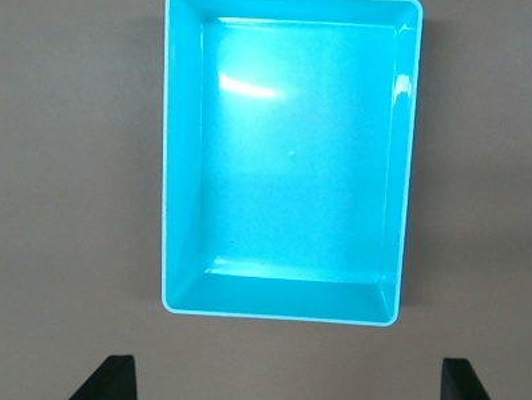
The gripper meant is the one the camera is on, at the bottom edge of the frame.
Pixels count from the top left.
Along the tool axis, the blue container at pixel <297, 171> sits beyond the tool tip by 0.447 metres.
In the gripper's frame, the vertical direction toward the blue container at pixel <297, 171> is up.
